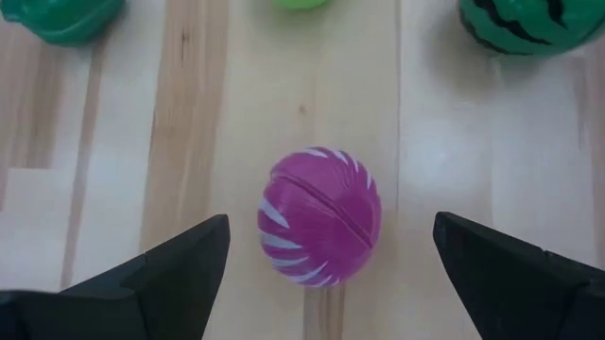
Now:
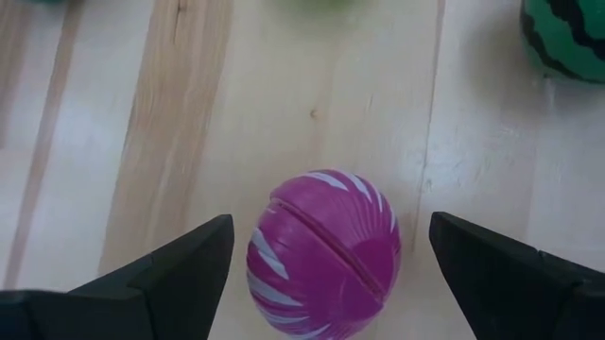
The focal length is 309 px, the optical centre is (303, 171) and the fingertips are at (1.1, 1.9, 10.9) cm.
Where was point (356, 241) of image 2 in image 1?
[339, 195]
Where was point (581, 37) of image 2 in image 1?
[497, 20]
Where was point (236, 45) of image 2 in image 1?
[233, 60]
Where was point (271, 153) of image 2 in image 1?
[271, 147]
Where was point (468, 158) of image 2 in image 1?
[434, 133]
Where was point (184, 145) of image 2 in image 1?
[199, 150]
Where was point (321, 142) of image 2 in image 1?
[311, 132]
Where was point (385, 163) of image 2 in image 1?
[365, 145]
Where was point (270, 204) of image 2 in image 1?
[271, 178]
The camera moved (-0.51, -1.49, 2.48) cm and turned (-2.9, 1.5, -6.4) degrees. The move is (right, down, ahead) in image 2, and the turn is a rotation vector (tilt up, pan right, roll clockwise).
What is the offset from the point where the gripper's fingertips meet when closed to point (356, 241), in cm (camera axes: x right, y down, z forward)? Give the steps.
In image 1: (339, 195)
Lens distortion: small
Corrected for the turn = (339, 195) rotated by (2.9, -1.5, 6.4) degrees = (329, 183)
Parallax in y = 183 - 241 = -58 px
Pixels from centre = 183 - 171 = 12 px
Depth = (focal length · move down - pixels from centre · move ahead) / parallax = (309 · (-1.49) - 12 · 2.48) / (-58) = (-460.41 - 29.76) / (-58) = -490.17 / (-58) = 8.5 cm
Right of the camera = (x - centre x) · depth / focal length = (356 - 303) · 8.5 / 309 = 1.5 cm
Down from the camera = (y - centre y) · depth / focal length = (241 - 171) · 8.5 / 309 = 1.9 cm
From the fingertips = (right, down, depth) - fingertips = (1.5, 1.9, 8.5) - (1.1, 1.9, 10.9) = (0.4, 0.0, -2.4) cm
Is that point where the fingertips would close? yes
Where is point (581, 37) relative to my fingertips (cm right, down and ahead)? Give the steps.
In image 1: (497, 20)
Lens distortion: small
Corrected for the turn = (497, 20) rotated by (2.9, -1.5, 6.4) degrees = (507, 25)
Parallax in x = 507 - 581 = -74 px
Pixels from centre = 507 - 303 = 204 px
Depth = (focal length · move right - pixels from centre · move ahead) / parallax = (309 · (-0.51) - 204 · 2.48) / (-74) = (-157.59 - 505.92) / (-74) = -663.51 / (-74) = 9.0 cm
Right of the camera ≈ 8.2 cm
Down from the camera ≈ -4.0 cm
From the fingertips = (right, down, depth) - fingertips = (8.2, -4.0, 9.0) - (1.1, 1.9, 10.9) = (7.1, -5.9, -1.9) cm
Is that point where the fingertips would close? no
